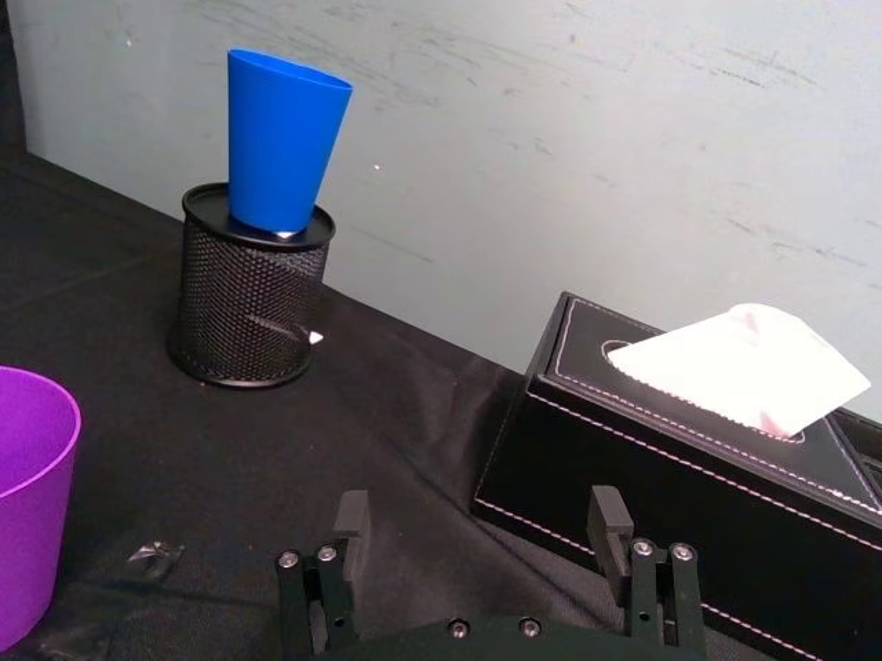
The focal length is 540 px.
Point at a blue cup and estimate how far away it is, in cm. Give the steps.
Location: (283, 141)
Edges: (227, 135), (328, 162)
Size in pixels = √((328 − 227)² + (162 − 135)²) = 105 px
Real size ≈ 5.2 cm
Depth = focal length × real size / size in pixels = 540 × 5.2 / 105 = 26.7 cm
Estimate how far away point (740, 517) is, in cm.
24.8
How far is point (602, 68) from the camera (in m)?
0.567
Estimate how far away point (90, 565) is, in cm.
21.2
